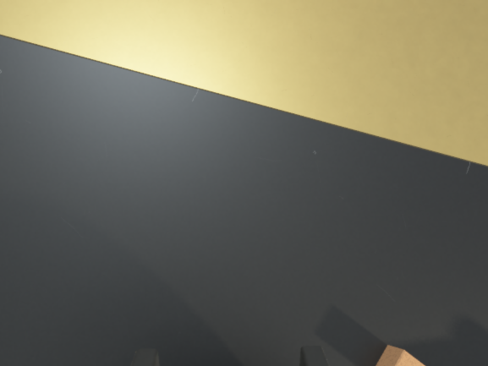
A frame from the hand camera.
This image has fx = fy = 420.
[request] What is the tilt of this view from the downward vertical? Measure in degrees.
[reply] 18
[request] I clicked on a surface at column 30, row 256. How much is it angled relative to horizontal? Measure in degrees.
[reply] 0
